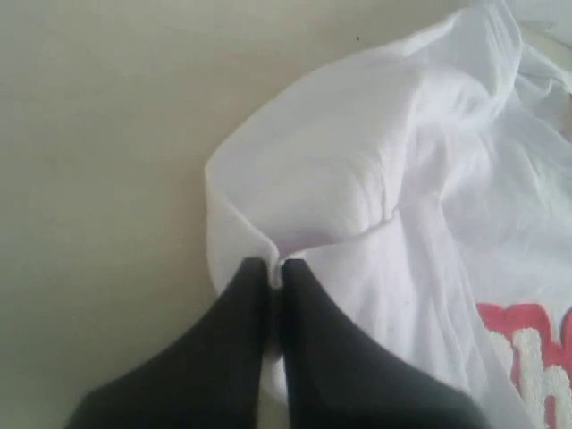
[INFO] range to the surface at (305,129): 17.4 centimetres
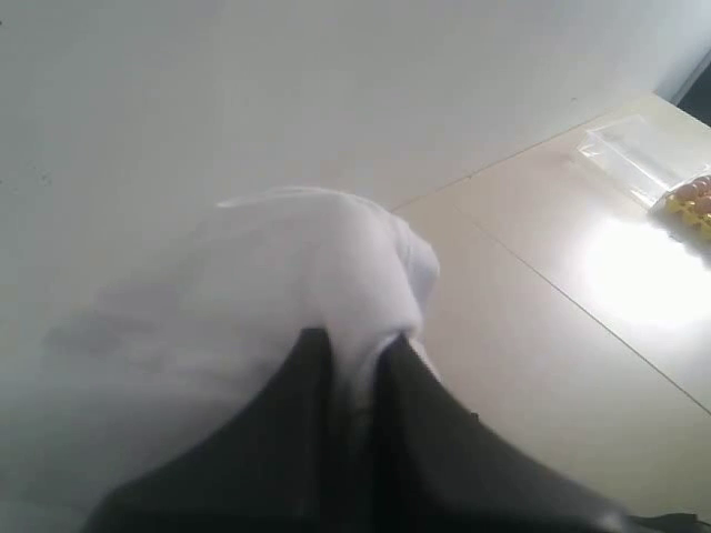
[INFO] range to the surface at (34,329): 53.5 centimetres
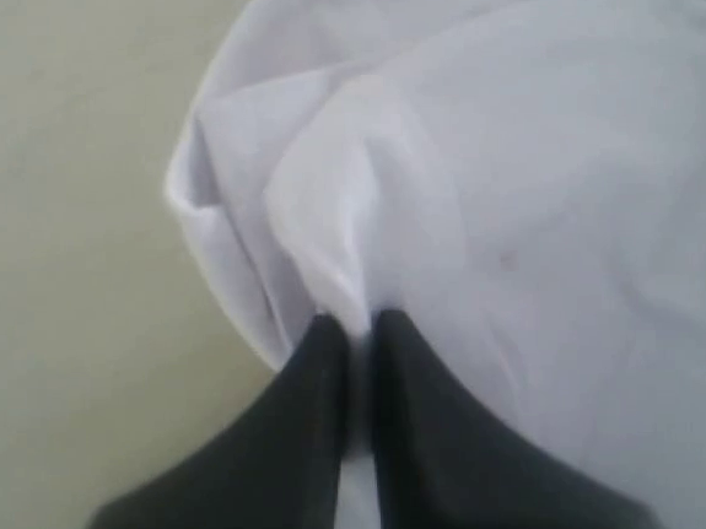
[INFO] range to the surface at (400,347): 10.8 centimetres
